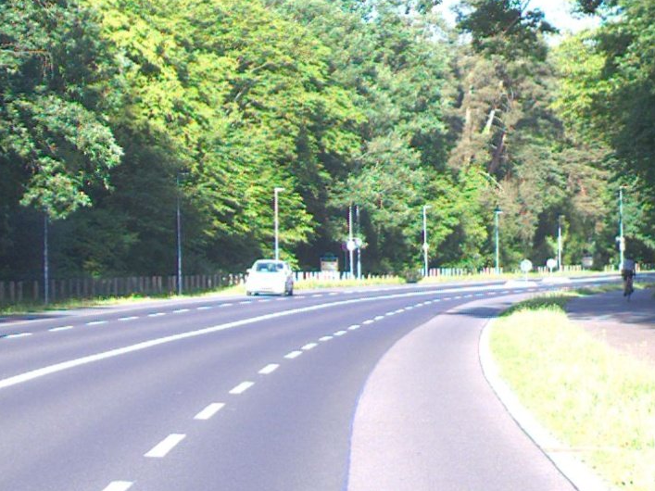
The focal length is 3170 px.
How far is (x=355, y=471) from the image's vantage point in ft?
72.4

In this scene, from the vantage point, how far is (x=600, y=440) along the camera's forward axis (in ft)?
85.6

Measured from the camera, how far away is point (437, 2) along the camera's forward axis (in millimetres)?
69838

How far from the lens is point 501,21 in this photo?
71.4 meters

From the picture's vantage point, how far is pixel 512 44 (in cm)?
7119
